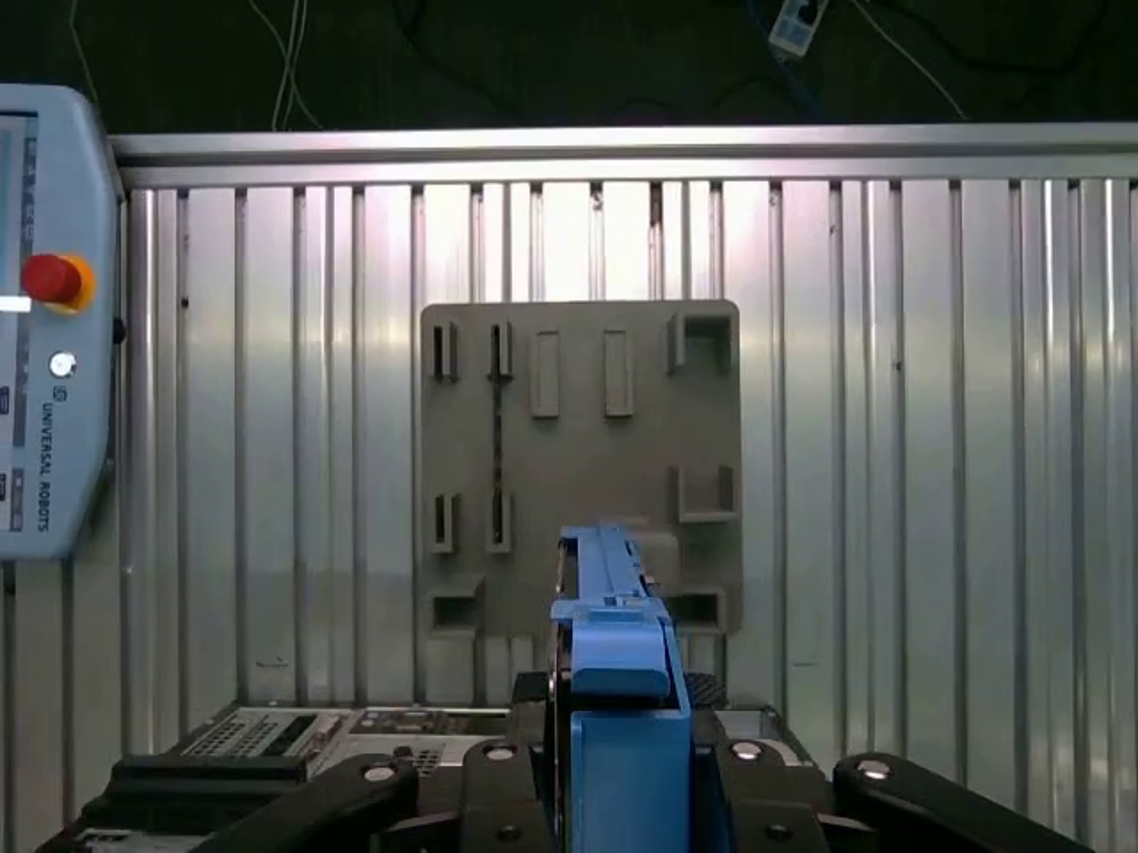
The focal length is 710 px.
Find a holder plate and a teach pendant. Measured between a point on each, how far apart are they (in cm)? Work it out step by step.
Holder plate: pixel (578, 462), depth ≈ 46.0 cm
Teach pendant: pixel (45, 320), depth ≈ 43.5 cm
Offset across the image ≈ 34.5 cm
Depth offset = 46.0 − 43.5 = 2.5 cm
Total distance = √(offset across the image² + depth offset²) = √(34.5² + 2.5²) = 34.6 cm
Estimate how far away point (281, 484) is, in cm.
47.1
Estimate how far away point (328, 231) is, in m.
0.47
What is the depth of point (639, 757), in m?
0.12
